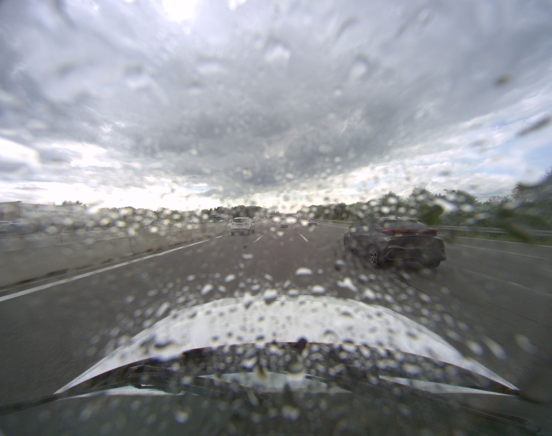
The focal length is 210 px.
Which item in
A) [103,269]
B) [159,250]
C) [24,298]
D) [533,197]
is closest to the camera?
[24,298]

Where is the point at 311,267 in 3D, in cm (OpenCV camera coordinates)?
(99, 154, 640)

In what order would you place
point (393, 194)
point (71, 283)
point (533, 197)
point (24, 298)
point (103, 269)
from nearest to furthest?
point (24, 298), point (71, 283), point (103, 269), point (533, 197), point (393, 194)

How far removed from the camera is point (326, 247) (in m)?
10.5

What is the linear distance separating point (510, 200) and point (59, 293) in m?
26.6

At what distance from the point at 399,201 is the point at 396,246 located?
2142 inches

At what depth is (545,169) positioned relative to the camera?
49.5ft

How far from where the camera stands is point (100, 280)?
5312mm

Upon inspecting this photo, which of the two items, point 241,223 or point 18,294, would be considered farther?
point 241,223

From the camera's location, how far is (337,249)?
9765mm

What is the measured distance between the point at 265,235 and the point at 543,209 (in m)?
19.8

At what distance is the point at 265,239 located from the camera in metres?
15.1

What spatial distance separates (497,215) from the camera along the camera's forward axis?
53.4 feet

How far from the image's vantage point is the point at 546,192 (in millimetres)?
14704

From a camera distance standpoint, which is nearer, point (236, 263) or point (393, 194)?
point (236, 263)

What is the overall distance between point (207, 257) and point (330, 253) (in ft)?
16.7

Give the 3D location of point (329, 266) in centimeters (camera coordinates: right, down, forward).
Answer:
(156, 152, 645)

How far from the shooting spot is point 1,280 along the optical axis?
4893 millimetres

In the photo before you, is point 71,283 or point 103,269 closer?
point 71,283

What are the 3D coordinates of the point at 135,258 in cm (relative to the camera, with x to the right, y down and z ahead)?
(-543, 154, 777)

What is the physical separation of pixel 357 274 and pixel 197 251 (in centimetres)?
733

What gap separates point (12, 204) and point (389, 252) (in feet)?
107

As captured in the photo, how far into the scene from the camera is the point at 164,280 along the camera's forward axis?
534 centimetres
